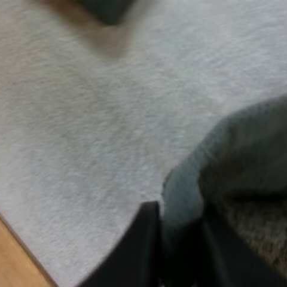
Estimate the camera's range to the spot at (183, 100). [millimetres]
289 millimetres or so.
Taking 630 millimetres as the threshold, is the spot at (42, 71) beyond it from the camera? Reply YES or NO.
NO
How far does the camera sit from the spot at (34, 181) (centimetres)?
34.2 centimetres, roughly.
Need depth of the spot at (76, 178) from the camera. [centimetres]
Approximately 32.4 centimetres.
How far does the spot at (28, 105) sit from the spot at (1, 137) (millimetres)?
About 43 millimetres, straight-line.
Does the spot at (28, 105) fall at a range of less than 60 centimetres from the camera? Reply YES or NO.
YES
